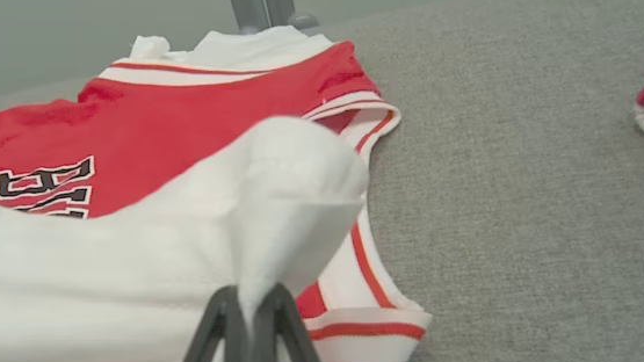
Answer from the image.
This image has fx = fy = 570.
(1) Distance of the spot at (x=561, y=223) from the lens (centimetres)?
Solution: 20.7cm
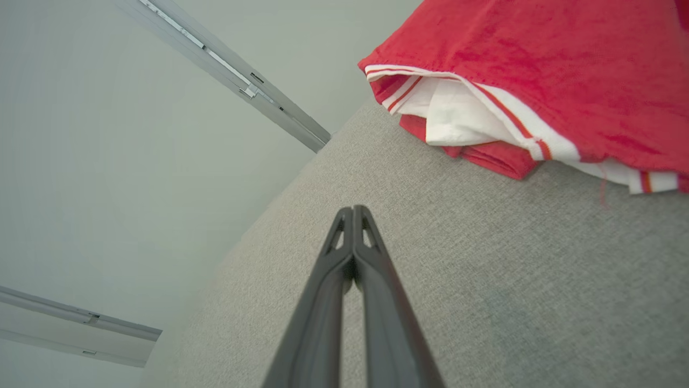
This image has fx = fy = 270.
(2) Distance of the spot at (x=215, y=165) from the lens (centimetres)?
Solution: 68.5cm
